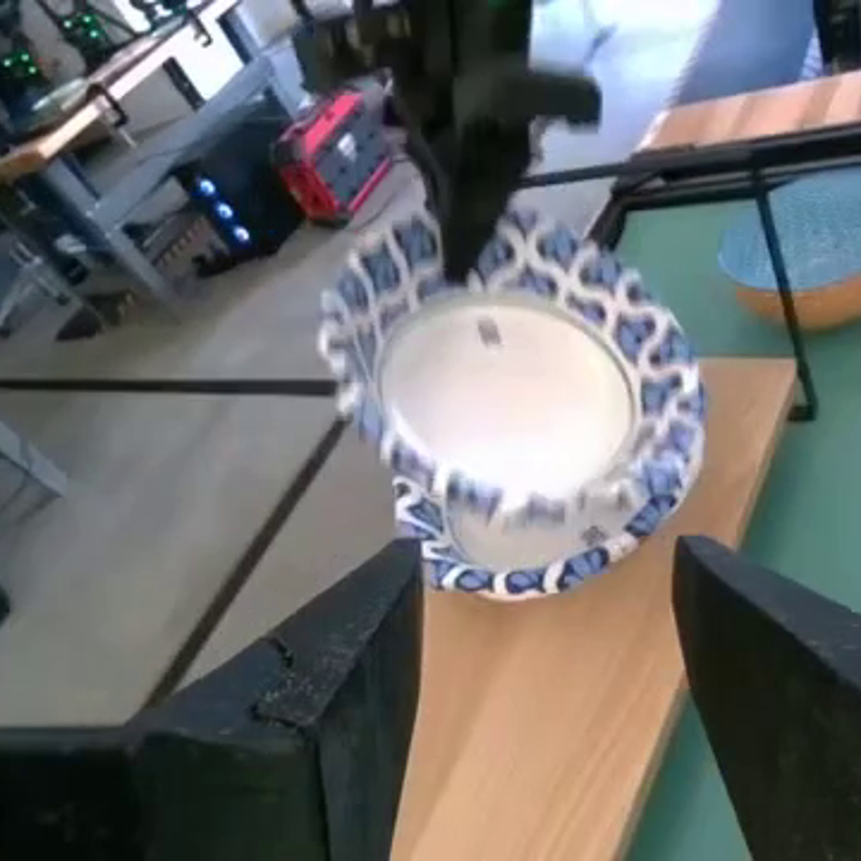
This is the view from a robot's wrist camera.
**Question:** how much further does the gripper need to advance to be level with the bowl at (513, 410)
(in centimetres) A rough figure will do. Tell me briefly.
**Answer:** Approx. 29 centimeters.

**Question:** Does the ray from the fingers go within 4 centimeters of the bowl at (513, 410)? Return a boolean.
**Answer:** False

